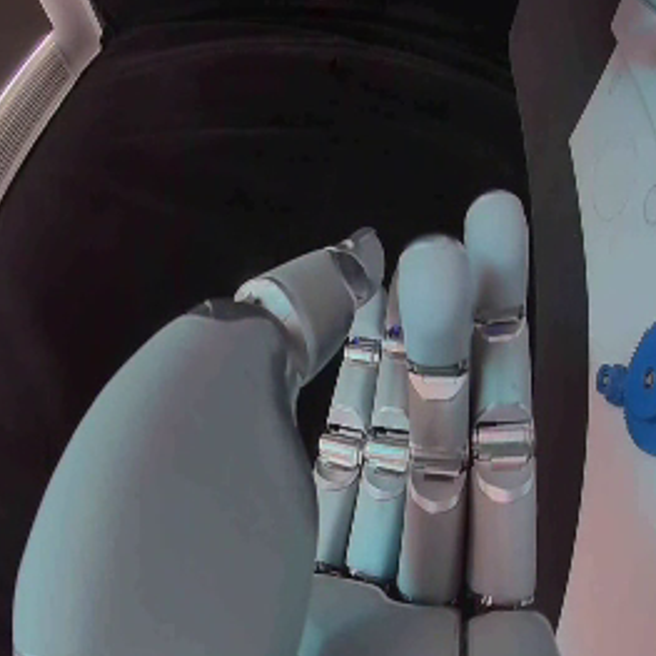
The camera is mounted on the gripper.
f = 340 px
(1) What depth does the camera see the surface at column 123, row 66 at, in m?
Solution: Depth: 1.084 metres.
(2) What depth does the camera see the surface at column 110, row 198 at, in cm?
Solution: The surface at column 110, row 198 sits about 81.9 centimetres away.
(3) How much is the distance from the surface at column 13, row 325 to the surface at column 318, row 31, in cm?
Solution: Somewhere around 117.3 centimetres.
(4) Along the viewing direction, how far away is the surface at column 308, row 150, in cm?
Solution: Roughly 78.6 centimetres.
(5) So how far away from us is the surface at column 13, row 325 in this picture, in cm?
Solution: 70.8 centimetres, roughly.
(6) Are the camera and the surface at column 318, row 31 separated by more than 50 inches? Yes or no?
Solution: no
